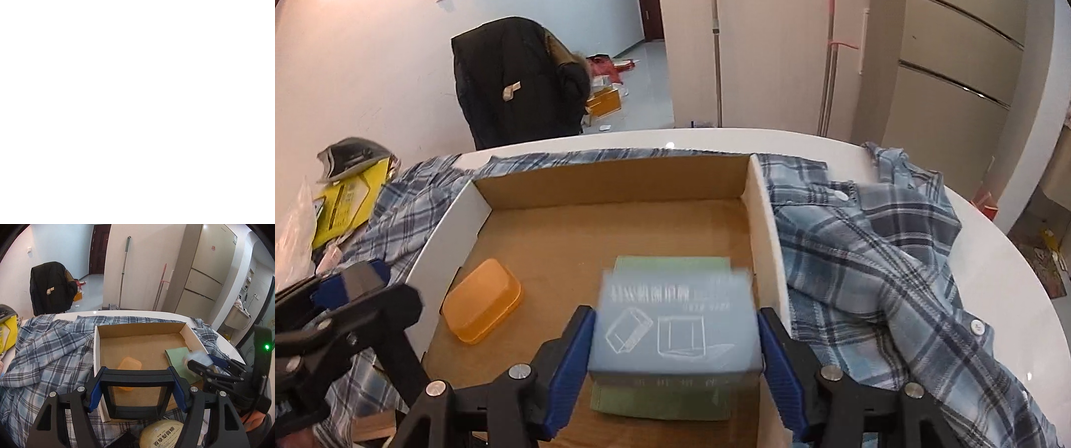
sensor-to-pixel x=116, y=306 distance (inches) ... 61.0
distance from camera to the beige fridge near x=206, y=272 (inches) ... 30.1
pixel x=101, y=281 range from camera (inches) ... 107.7
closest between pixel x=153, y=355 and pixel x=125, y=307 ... pixel x=153, y=355
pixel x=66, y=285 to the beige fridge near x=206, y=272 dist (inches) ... 60.6
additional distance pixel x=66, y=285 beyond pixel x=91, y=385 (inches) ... 31.7
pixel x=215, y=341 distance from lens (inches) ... 12.5
